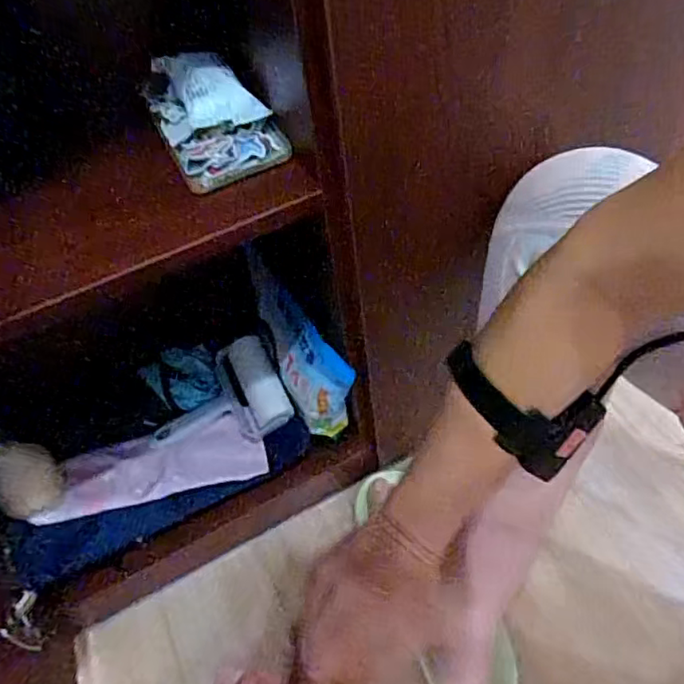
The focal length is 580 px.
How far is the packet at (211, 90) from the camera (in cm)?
42.5
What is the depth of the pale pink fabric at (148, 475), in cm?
65.5
